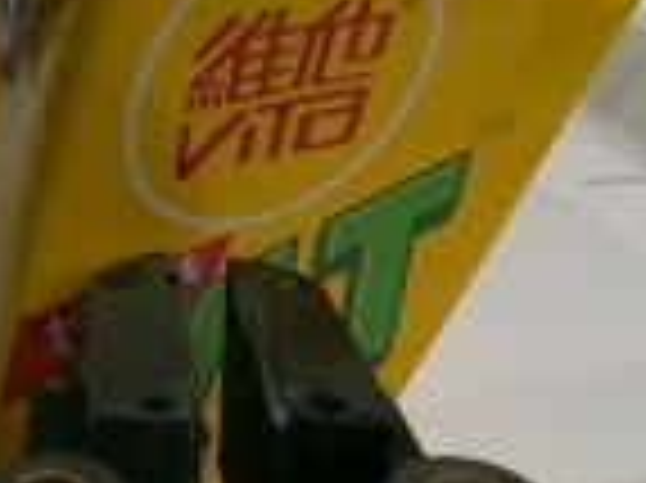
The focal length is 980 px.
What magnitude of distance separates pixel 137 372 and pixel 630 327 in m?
0.226

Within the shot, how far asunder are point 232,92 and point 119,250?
2.0 cm

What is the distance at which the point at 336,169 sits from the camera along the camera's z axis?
0.373 ft

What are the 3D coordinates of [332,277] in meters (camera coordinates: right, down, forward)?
(0.001, 0.004, 0.113)

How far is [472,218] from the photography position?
0.133 m

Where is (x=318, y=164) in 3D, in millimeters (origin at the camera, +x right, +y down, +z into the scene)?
(-1, -8, 112)

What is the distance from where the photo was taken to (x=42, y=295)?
0.303ft

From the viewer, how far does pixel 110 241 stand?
3.73 inches

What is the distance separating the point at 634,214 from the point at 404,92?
242 mm

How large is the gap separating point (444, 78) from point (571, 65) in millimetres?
18

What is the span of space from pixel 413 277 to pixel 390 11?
39 millimetres

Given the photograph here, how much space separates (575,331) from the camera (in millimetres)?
274

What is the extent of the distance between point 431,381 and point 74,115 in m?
0.156

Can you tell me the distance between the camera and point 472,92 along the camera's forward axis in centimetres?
11.8

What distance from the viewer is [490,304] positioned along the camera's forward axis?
271mm

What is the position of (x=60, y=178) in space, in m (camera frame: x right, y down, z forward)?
(-0.027, -0.007, 0.098)

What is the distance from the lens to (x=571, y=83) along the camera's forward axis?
12.6cm

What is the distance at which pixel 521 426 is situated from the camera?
235 mm
